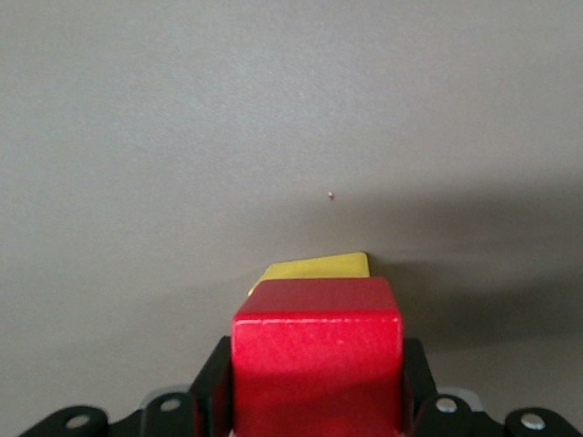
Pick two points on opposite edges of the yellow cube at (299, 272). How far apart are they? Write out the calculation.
Physical size: about 5.2 cm
Endpoints: (258, 279), (368, 262)
Size in the image = sqrt((368 - 258)^2 + (279 - 262)^2) = 111 px
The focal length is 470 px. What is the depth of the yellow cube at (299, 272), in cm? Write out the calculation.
Depth = focal length * physical size / size in the image = 470 * 5.2 / 111 = 22.0 cm
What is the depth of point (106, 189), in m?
0.237
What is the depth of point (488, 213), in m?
0.236
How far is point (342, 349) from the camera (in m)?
0.137
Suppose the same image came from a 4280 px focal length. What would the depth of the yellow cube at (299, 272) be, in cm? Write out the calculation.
Depth = focal length * physical size / size in the image = 4280 * 5.2 / 111 = 200.5 cm
